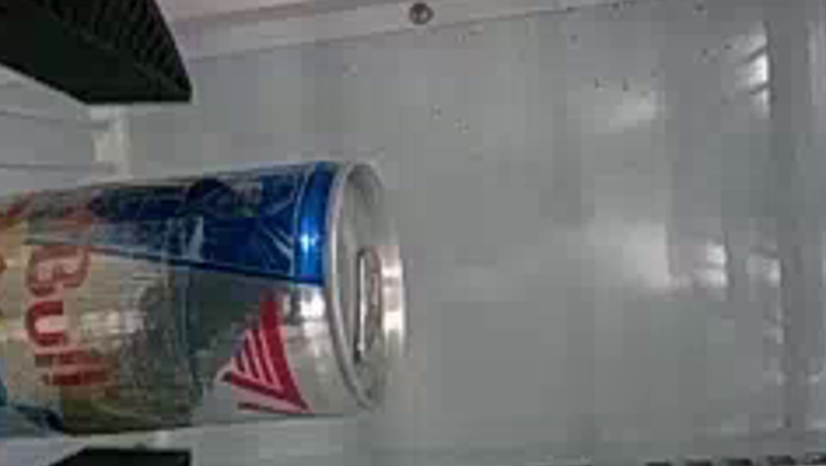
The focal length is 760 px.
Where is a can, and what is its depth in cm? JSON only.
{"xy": [169, 303], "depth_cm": 13.8}
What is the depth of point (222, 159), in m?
0.32
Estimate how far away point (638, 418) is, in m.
0.30
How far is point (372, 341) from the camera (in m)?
0.15
